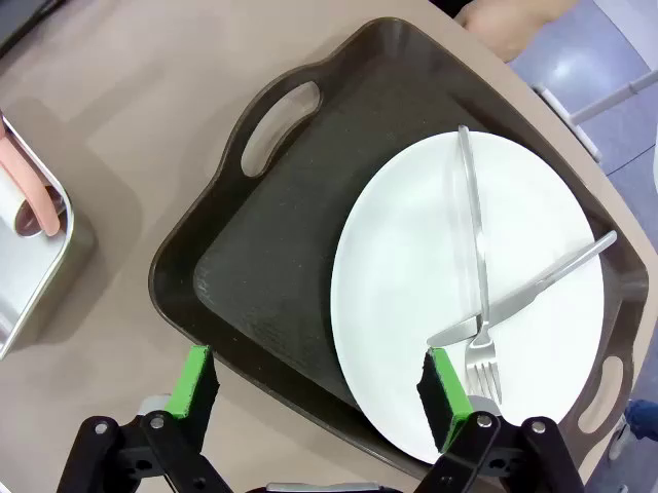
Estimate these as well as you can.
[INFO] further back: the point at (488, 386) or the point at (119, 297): The point at (488, 386).
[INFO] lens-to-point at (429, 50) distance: 271 mm.
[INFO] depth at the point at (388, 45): 275 mm.
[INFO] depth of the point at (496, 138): 269 mm.
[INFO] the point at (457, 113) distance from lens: 284 mm.
